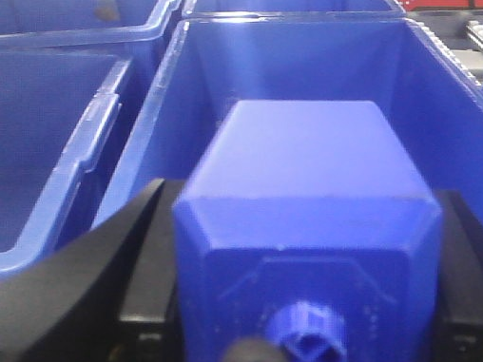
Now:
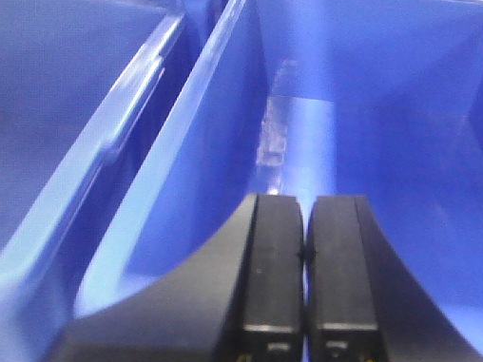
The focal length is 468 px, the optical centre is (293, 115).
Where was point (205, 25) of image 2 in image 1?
[152, 64]
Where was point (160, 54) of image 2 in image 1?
[115, 92]
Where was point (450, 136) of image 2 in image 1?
hidden
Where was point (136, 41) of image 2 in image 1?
[93, 83]
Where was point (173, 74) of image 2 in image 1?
[129, 107]
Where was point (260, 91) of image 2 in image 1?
[208, 118]
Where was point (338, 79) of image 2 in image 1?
[275, 99]
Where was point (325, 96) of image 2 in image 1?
hidden
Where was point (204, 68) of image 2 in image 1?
[155, 98]
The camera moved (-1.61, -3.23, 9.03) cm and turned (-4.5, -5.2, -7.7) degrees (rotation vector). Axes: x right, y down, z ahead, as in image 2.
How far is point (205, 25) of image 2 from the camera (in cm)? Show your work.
Same point in image 1: (152, 64)
Lens distortion: small
Without the rotation = (152, 64) rotated by (4.5, 5.2, 7.7) degrees = (206, 13)
Shift in y = 13 − 25 = -12 px
Pixels from centre = 13 − 115 = -102 px
Depth = (focal length × move down − pixels from centre × move ahead) ÷ shift = (468 × (-3.23) − (-102) × 9.03) ÷ (-12) = (-1511.64 − (-921.06)) ÷ (-12) = -590.58 ÷ (-12) = 49.2 cm
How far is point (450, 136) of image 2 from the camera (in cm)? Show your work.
Same point in image 1: hidden, so can't triangulate
Estimated depth ≈ 61.8 cm
